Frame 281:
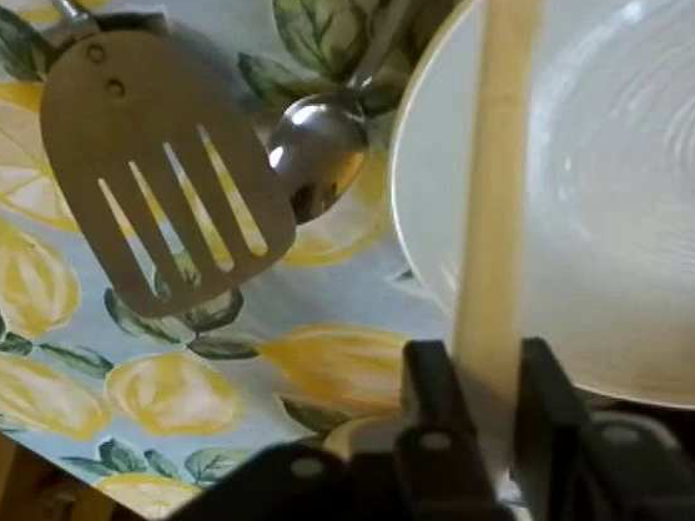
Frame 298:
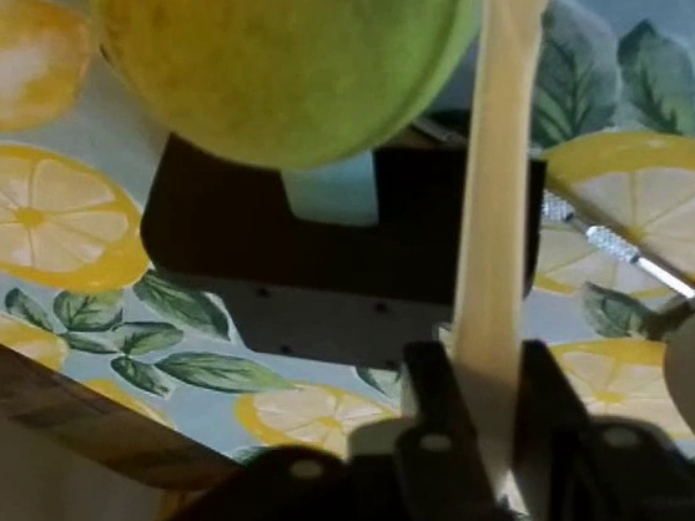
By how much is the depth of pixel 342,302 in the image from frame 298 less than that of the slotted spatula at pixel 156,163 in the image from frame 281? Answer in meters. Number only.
0.050
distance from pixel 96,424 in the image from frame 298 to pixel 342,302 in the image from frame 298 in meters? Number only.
1.047
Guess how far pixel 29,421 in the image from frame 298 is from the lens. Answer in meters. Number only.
1.222
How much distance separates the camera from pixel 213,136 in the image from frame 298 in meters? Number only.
0.152
